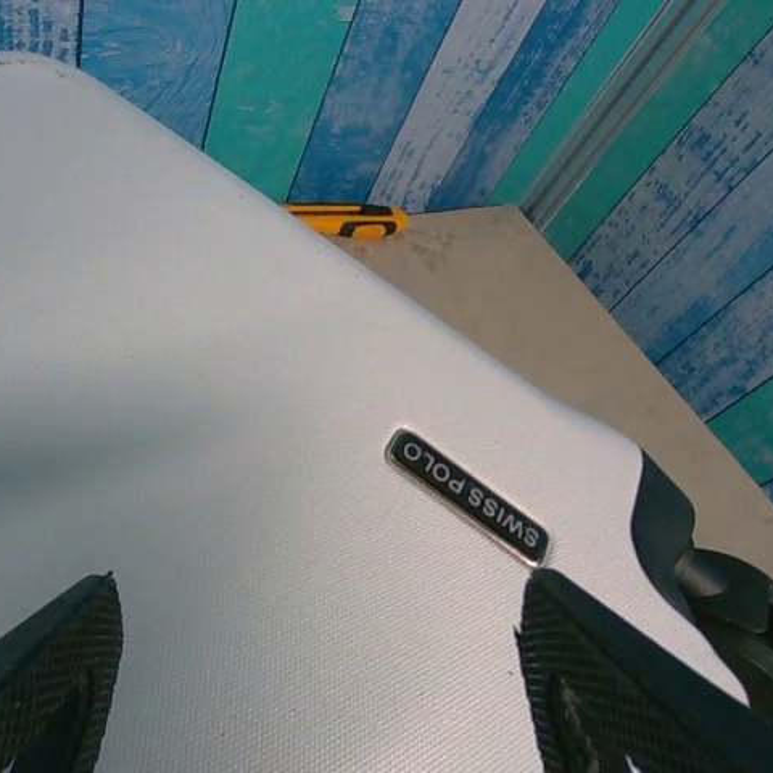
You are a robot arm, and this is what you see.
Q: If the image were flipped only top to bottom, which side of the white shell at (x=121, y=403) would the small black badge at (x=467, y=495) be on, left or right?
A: right
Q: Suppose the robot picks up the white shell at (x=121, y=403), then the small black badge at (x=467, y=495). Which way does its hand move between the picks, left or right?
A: right
